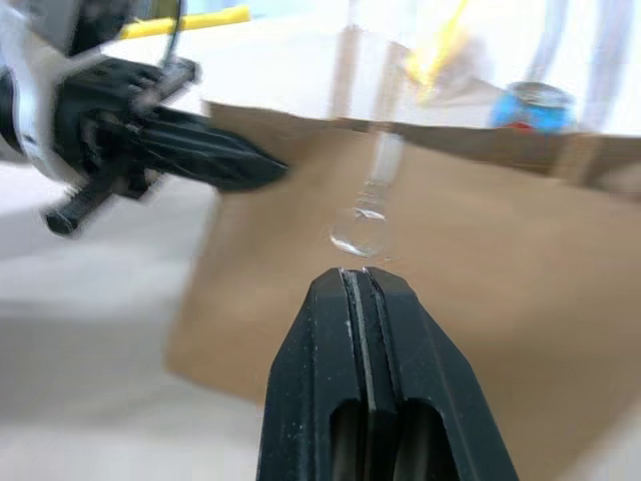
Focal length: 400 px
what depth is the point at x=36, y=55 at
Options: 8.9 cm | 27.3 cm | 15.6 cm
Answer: 15.6 cm
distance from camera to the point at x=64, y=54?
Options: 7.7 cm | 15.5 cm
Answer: 15.5 cm
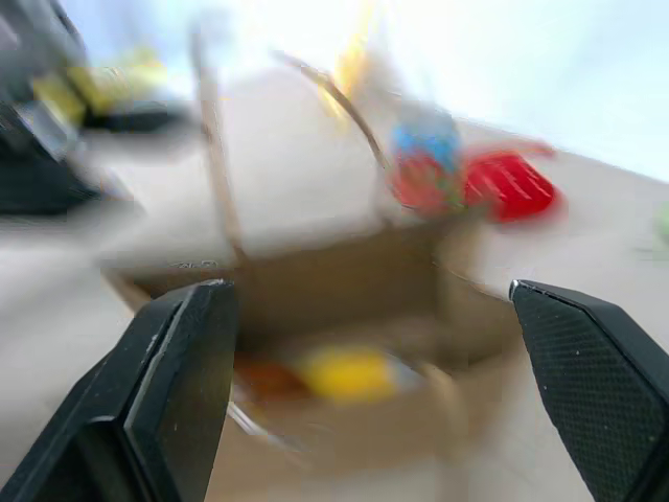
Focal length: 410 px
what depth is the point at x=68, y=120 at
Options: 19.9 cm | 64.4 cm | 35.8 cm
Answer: 19.9 cm
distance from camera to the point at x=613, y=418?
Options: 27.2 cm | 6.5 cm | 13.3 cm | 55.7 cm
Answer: 6.5 cm
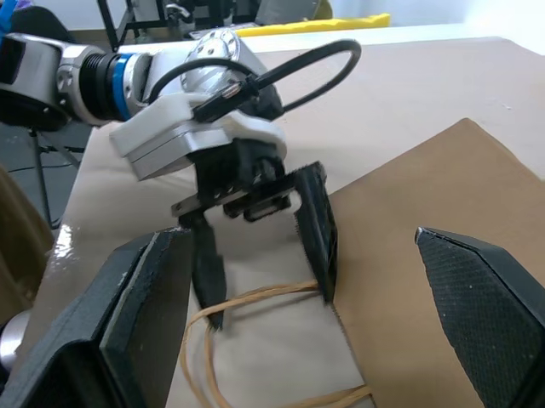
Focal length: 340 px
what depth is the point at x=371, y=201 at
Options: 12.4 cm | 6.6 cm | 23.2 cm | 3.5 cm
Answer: 23.2 cm
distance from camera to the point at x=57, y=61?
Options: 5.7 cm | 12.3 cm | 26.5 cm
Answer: 26.5 cm
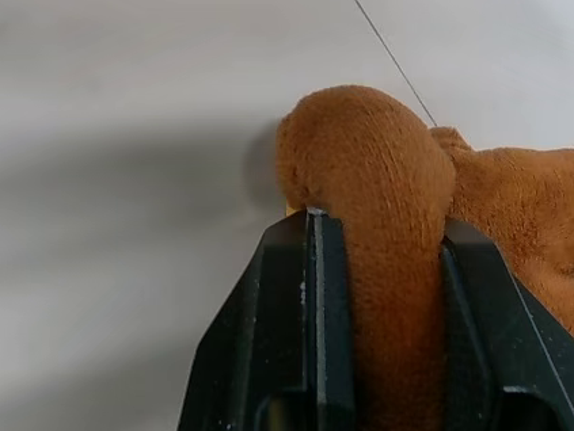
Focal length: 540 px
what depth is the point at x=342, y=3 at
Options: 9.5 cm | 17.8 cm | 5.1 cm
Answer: 17.8 cm
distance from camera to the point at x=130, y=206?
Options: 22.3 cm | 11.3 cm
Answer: 11.3 cm
